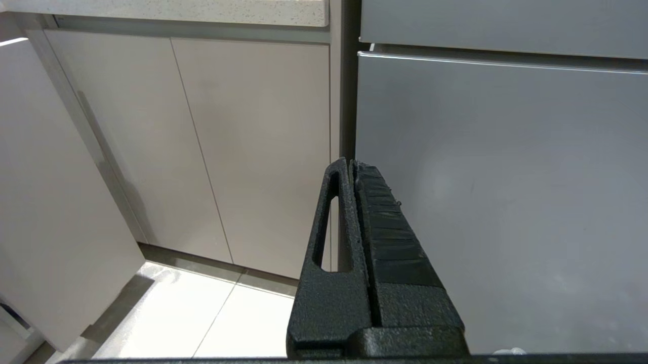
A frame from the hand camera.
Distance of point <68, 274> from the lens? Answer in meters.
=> 0.792 m
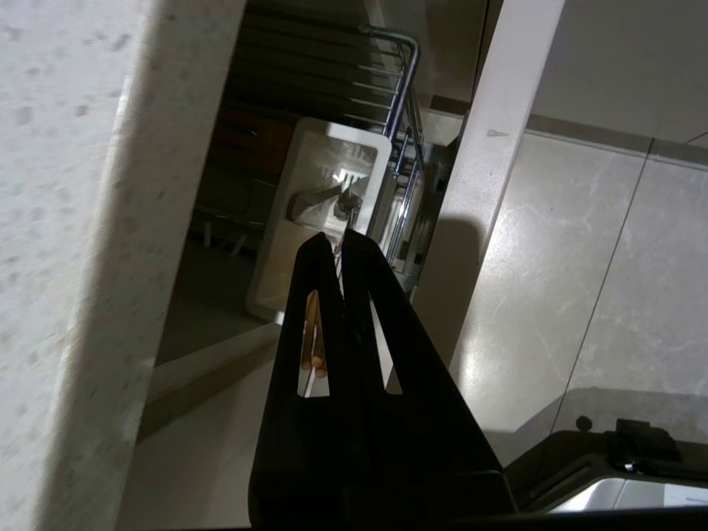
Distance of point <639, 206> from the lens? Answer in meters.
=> 0.868 m
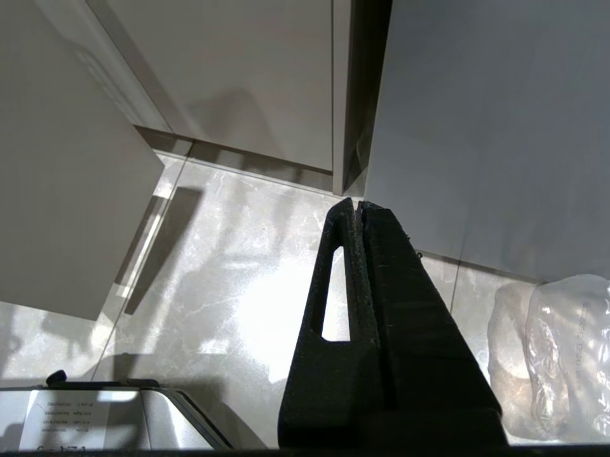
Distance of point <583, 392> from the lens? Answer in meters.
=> 0.594 m
